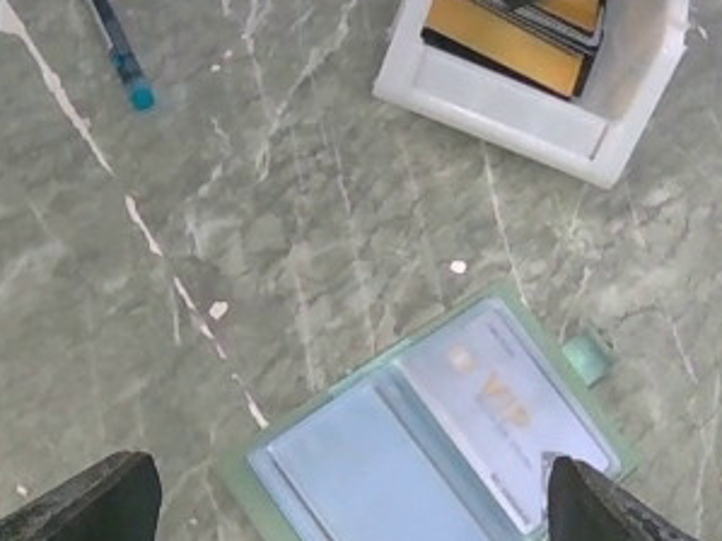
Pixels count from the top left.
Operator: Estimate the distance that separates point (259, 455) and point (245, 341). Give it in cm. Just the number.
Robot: 5.2
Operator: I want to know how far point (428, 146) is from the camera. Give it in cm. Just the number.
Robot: 46.1
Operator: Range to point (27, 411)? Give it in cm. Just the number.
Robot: 36.1
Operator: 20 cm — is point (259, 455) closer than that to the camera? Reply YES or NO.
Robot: NO
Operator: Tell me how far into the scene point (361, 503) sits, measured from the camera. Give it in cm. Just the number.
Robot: 36.6
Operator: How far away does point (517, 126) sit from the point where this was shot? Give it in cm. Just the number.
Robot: 43.8
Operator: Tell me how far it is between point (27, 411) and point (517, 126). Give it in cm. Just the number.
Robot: 24.4
